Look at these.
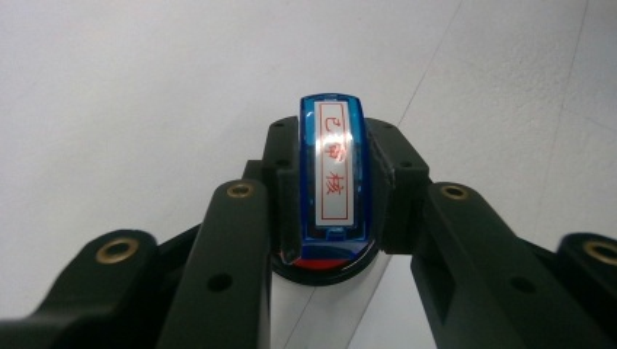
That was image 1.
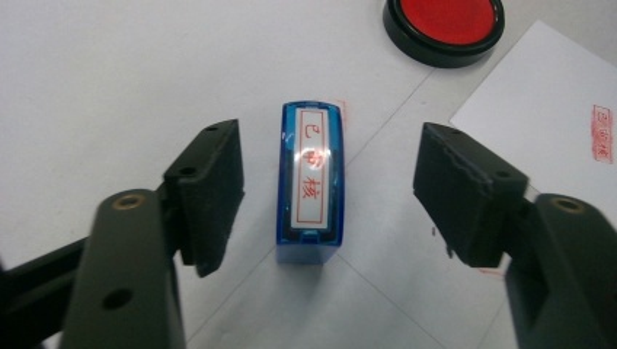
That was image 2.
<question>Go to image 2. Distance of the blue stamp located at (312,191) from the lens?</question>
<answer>Estimated at 9.3 centimetres.</answer>
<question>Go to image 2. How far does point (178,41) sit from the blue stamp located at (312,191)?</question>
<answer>approx 13.6 centimetres</answer>
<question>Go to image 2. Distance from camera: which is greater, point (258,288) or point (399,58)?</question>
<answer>Point (399,58) is the more distant one.</answer>
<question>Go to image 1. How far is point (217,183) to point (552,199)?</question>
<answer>approx 19.0 centimetres</answer>
